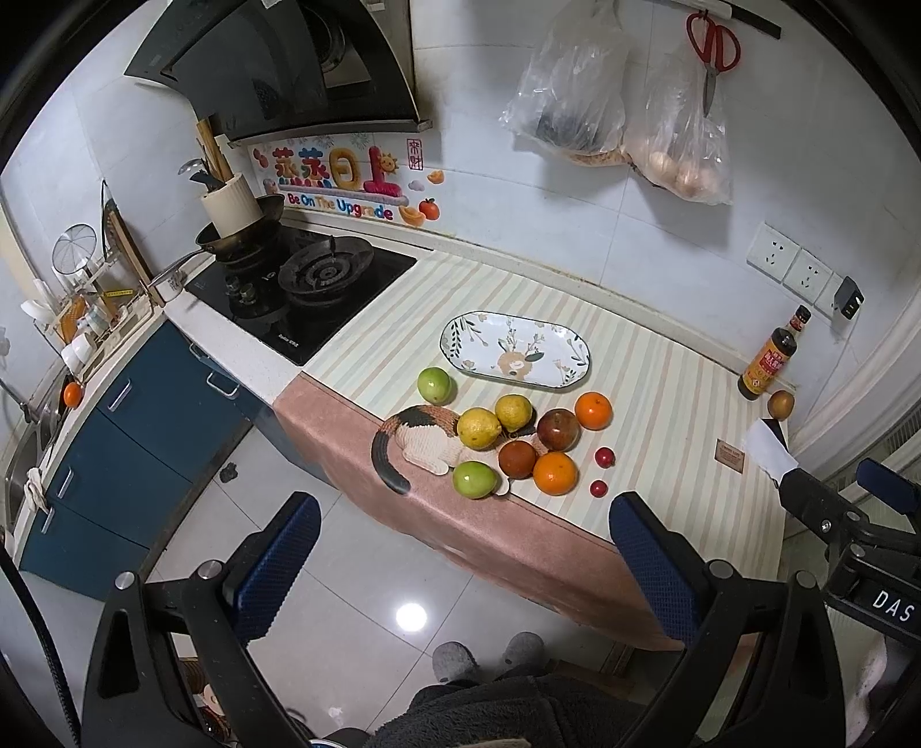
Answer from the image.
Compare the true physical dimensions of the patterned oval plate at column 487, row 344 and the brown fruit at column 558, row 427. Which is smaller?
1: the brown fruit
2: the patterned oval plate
1
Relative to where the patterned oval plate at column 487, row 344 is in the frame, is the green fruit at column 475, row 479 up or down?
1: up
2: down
2
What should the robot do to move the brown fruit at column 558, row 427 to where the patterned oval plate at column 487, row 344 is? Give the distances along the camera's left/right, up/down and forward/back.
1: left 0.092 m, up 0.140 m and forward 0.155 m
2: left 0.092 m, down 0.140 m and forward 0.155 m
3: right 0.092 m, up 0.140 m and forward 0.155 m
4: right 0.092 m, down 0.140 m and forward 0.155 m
1
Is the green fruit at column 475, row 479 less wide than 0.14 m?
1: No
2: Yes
2
